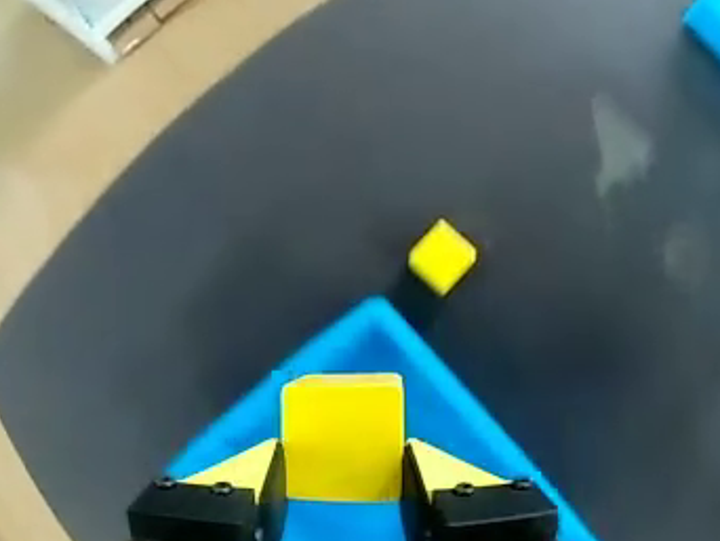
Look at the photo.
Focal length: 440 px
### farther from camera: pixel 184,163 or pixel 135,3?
pixel 135,3

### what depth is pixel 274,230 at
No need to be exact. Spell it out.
three hundred eight millimetres

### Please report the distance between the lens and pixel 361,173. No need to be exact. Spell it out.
three hundred six millimetres

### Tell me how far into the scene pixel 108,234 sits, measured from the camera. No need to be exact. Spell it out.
three hundred twenty-four millimetres

